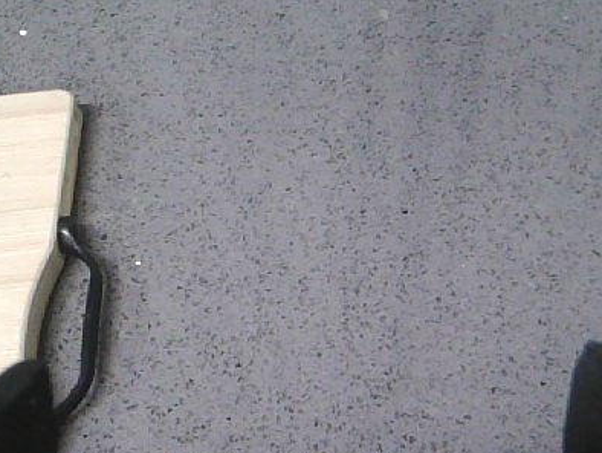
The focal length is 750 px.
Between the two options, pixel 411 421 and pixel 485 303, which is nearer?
pixel 411 421

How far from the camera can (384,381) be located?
321 mm

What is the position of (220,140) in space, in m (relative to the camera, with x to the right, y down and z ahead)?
(-0.043, -0.046, 0.400)

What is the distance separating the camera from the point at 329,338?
33.4 cm

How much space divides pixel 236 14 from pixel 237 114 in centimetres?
8.1

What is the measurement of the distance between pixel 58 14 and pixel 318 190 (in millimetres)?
213

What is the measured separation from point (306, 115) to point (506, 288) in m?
0.14

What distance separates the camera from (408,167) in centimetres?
38.2

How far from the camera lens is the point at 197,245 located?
0.36 m

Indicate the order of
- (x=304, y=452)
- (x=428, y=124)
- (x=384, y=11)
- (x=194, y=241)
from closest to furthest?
(x=304, y=452) → (x=194, y=241) → (x=428, y=124) → (x=384, y=11)

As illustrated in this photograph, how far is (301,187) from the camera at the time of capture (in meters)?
0.38

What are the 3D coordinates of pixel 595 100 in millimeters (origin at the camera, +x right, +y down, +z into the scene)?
(157, -68, 397)

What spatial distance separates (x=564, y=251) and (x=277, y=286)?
0.14m

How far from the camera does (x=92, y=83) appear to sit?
43.1cm

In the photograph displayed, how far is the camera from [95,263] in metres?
0.35

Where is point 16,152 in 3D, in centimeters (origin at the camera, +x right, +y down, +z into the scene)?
(-14.3, -3.7, 38.0)

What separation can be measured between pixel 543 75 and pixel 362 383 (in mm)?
204

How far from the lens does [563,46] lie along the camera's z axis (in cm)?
42.0

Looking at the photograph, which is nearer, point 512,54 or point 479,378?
point 479,378

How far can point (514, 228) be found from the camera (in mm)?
358

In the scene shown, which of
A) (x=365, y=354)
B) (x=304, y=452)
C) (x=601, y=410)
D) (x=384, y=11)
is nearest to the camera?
(x=601, y=410)

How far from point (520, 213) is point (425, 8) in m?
0.15

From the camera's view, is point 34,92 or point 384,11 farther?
point 384,11
